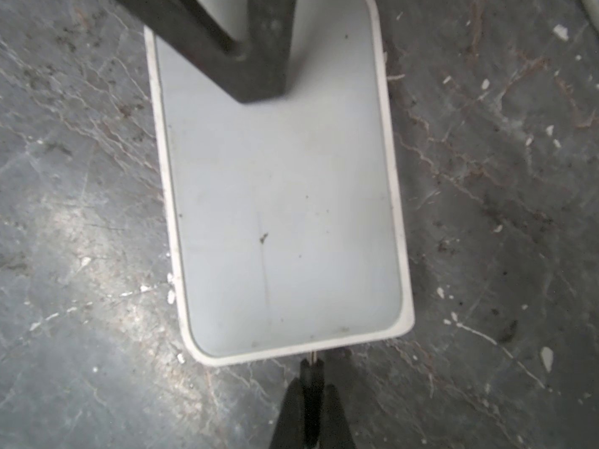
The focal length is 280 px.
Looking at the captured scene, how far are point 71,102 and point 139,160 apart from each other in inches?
1.20

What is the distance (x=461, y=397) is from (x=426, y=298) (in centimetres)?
3.9

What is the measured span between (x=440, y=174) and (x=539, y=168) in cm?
4.2

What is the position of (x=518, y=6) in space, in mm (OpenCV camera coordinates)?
(88, -82, 112)

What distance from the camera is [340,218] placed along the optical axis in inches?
3.45

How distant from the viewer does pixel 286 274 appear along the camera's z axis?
8.6 cm

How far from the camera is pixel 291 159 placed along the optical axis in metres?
0.089

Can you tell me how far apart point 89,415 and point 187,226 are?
78mm

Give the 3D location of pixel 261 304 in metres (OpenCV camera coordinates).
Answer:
(-0.011, 0.023, 0.085)

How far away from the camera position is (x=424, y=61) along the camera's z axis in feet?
0.361

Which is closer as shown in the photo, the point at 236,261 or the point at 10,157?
the point at 236,261

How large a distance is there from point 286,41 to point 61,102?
0.091 metres

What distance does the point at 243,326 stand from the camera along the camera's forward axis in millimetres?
84

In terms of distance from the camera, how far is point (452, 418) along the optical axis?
0.104 m

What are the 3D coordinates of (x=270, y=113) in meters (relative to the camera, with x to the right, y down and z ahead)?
(-0.009, -0.032, 0.089)

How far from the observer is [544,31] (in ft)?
0.366

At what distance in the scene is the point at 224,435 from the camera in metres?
0.103

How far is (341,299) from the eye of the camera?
3.35 inches

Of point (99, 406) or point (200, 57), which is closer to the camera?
point (200, 57)

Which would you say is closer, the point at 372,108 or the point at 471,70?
the point at 372,108

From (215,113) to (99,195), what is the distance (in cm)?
5.4
